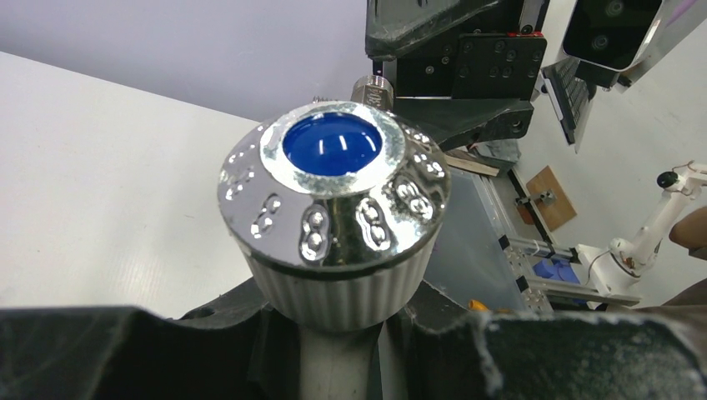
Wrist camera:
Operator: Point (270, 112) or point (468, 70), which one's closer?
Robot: point (468, 70)
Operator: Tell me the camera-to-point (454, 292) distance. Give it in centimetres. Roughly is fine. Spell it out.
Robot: seventy-four centimetres
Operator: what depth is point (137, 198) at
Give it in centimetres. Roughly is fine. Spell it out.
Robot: fifty-eight centimetres
